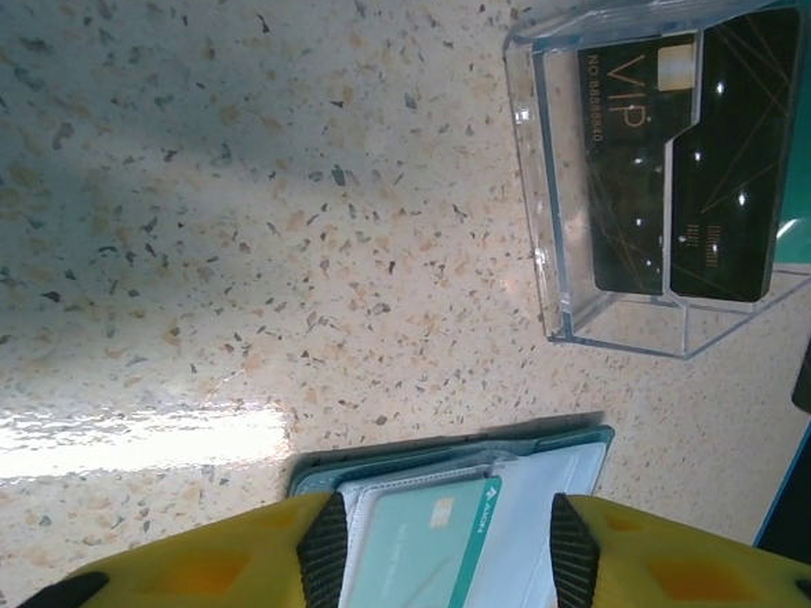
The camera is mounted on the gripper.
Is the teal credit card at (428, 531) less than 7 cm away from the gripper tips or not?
nope
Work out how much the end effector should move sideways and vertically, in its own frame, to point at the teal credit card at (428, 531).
0.7 cm to the left, then 7.0 cm down
